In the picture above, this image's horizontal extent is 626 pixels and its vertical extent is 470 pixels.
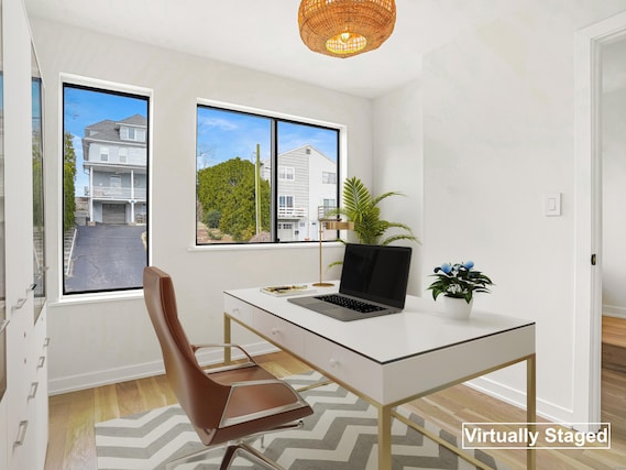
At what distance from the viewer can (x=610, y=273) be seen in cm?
410

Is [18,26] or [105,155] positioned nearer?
[18,26]

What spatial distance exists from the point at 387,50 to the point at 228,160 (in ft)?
5.63

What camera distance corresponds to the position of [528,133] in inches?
99.7

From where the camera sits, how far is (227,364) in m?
2.31

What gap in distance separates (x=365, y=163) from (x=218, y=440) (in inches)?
137

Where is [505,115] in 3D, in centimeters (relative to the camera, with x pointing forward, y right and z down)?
(266, 134, -84)

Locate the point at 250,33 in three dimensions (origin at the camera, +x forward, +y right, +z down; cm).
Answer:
(285, -48, -154)

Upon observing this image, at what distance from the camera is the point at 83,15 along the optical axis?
8.35 feet

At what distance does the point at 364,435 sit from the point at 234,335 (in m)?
1.60

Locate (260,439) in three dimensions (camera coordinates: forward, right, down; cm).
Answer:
(210, -30, 115)

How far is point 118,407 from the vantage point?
8.00 ft

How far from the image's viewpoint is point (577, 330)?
7.51ft

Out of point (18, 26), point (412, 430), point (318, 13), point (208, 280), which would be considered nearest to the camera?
point (18, 26)

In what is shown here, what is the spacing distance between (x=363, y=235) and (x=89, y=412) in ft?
9.15

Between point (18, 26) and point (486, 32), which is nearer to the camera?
point (18, 26)

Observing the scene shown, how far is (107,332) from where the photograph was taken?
9.21ft

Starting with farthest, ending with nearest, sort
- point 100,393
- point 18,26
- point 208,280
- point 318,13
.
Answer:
point 208,280 > point 100,393 > point 318,13 > point 18,26

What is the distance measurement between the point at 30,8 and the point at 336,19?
2.21 m

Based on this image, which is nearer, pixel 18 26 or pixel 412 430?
pixel 18 26

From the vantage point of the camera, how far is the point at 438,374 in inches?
51.3

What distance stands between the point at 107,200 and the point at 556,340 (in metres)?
3.37

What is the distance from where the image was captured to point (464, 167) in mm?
2933
